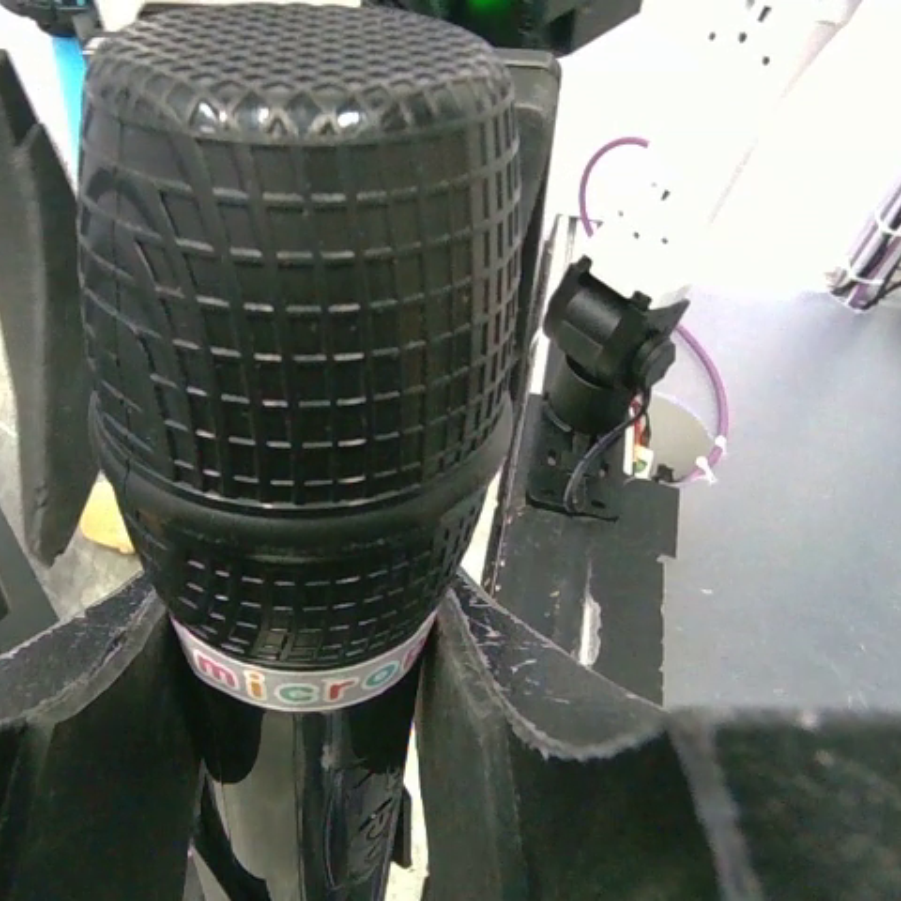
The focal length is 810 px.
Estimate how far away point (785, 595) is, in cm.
56.2
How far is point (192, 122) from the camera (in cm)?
6.5
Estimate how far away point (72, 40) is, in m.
0.524
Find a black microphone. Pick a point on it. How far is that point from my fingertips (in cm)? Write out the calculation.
Where the fingertips would meet: at (317, 551), depth ≈ 14.9 cm
Black microphone: at (301, 226), depth ≈ 6.7 cm
Ahead = object depth - fingertip depth = 6.7 - 14.9 = -8.2 cm
Right of the fingertips ≈ 0.2 cm
Down from the fingertips ≈ -3.6 cm
Straight-line distance = √(ahead² + right² + down²) = √((-8.2)² + 0.2² + (-3.6)²) = 9.0 cm
